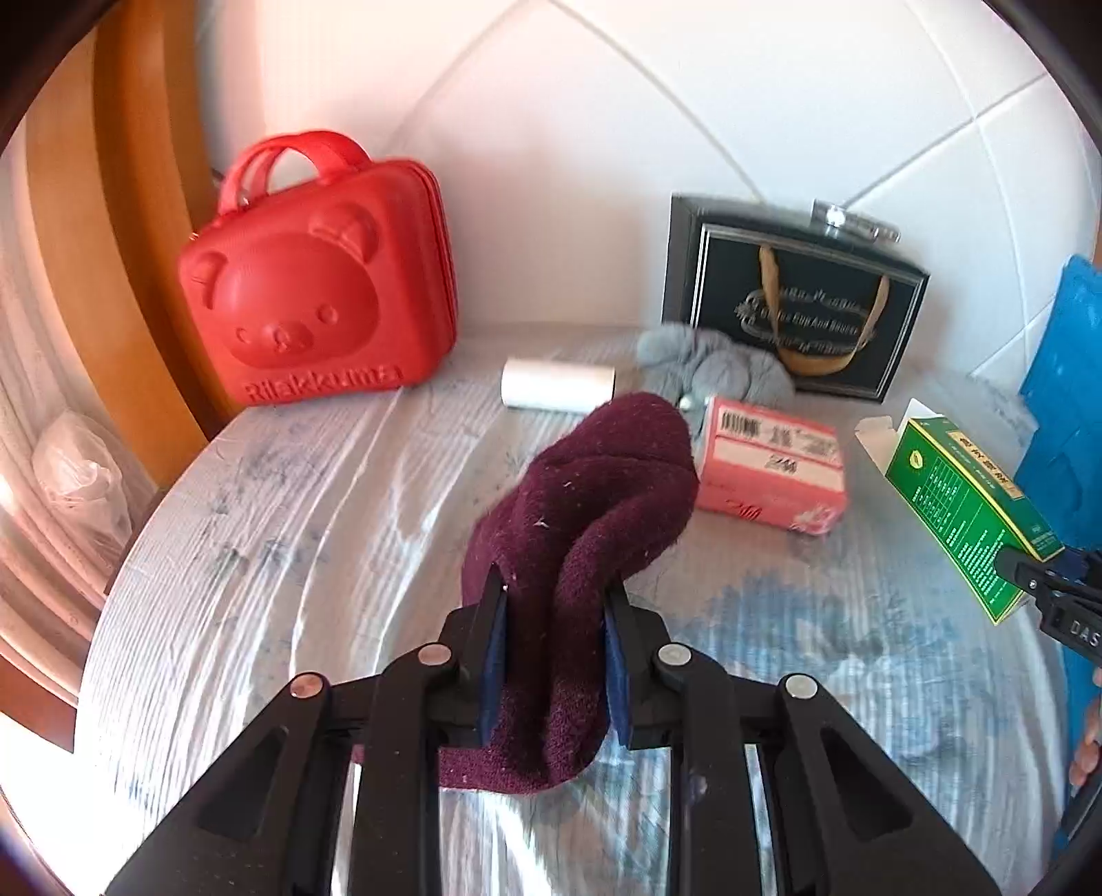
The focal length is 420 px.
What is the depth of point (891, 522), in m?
0.277
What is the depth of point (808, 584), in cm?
25.1
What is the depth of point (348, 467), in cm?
34.3
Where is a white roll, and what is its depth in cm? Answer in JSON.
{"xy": [529, 384], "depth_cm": 36.6}
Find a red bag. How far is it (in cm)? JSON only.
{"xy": [323, 287], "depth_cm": 30.3}
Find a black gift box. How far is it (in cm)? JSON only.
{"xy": [744, 269], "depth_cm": 31.9}
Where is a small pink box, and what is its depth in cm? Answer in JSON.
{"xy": [771, 468], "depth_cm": 26.4}
